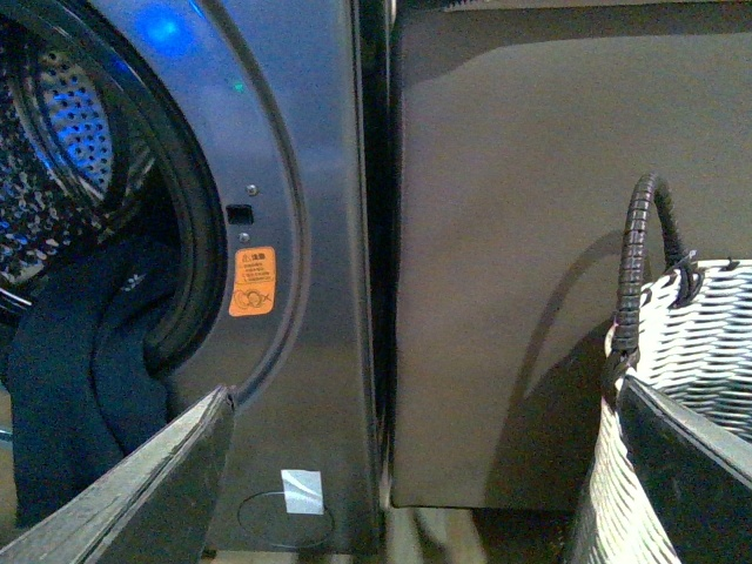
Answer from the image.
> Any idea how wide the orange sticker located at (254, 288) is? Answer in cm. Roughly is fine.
about 3 cm
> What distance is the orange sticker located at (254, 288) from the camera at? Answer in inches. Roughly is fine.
about 13 in
